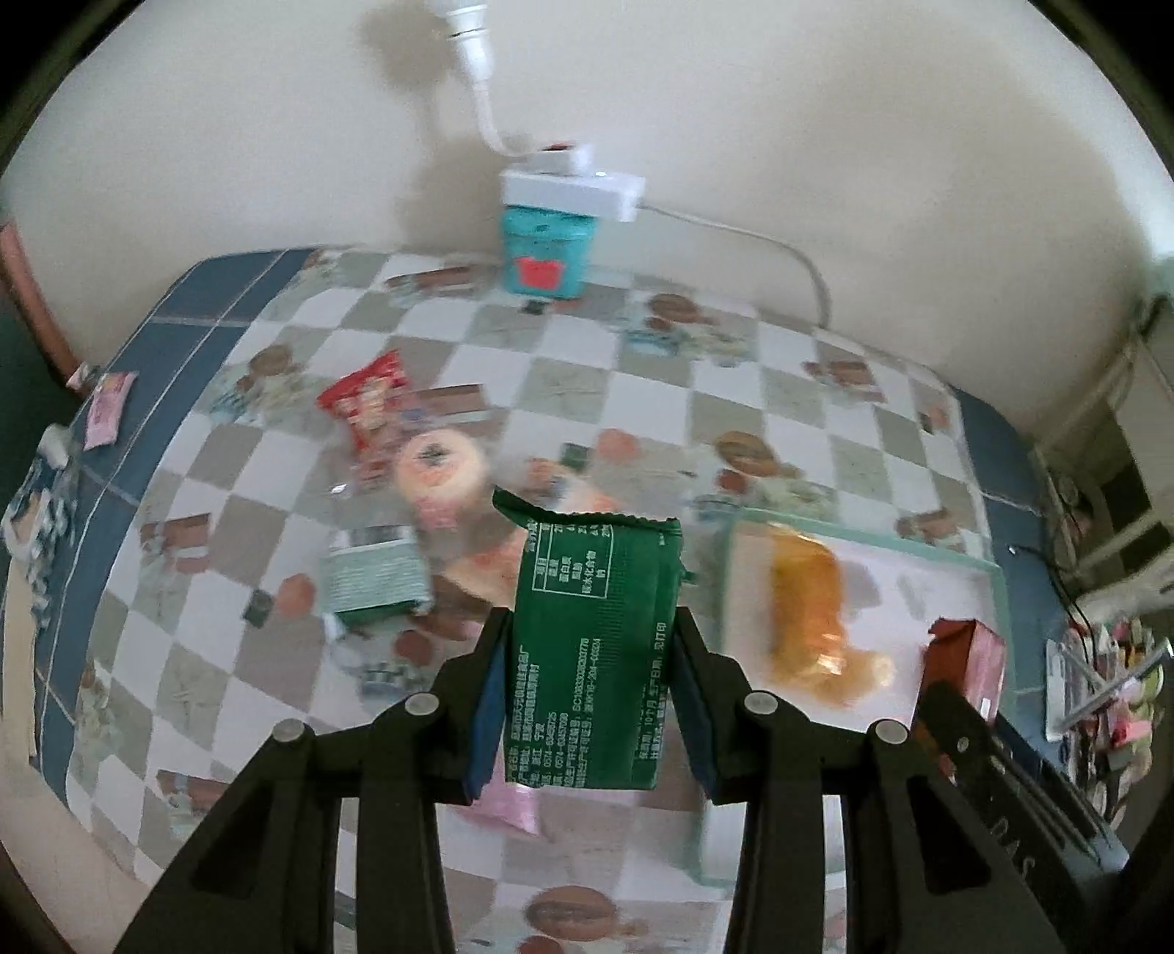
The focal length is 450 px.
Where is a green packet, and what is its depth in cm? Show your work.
Location: (601, 577)
Endpoints: (511, 638), (668, 638)
Apparent span = 668 − 511 = 157 px
True span ≈ 3.7 cm
Depth = focal length × true span ÷ apparent span = 450 × 3.7 ÷ 157 = 10.6 cm
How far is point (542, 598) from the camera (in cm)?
10.1
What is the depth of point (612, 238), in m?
0.401
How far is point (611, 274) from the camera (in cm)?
42.7
